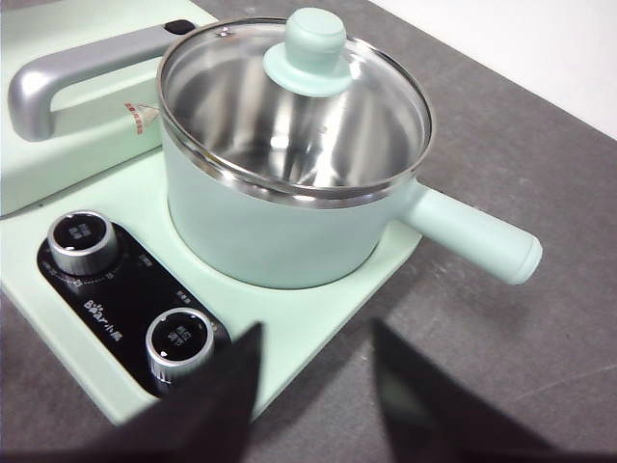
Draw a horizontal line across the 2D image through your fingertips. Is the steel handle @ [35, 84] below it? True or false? false
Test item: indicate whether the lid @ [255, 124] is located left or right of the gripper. left
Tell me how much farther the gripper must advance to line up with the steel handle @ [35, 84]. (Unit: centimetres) 15
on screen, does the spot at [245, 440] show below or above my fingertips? below
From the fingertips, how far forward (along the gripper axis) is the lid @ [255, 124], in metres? 0.17
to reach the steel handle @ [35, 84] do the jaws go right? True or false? false
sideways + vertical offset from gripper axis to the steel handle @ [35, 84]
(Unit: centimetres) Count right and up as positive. [-16, 6]
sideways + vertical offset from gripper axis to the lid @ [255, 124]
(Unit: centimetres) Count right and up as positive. [-4, 4]
